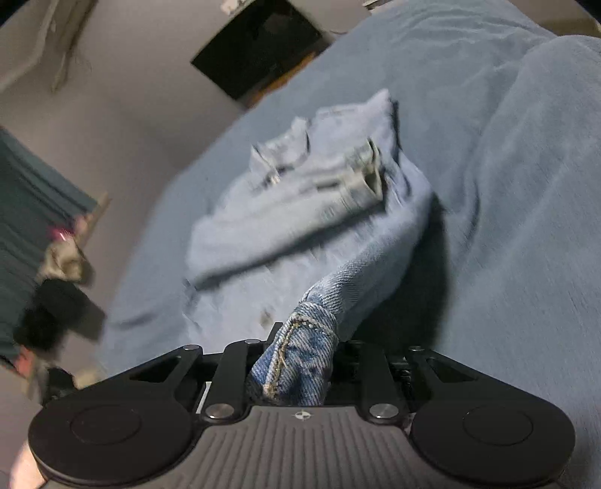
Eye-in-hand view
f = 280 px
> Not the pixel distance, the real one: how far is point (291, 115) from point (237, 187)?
25.3cm.
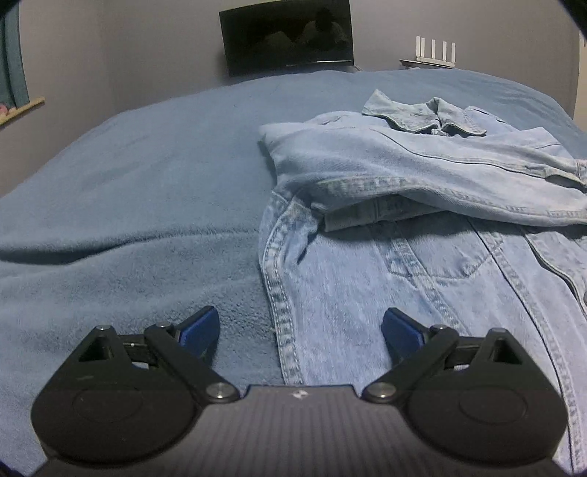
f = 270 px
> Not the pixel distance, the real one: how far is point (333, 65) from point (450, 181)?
164.5cm.
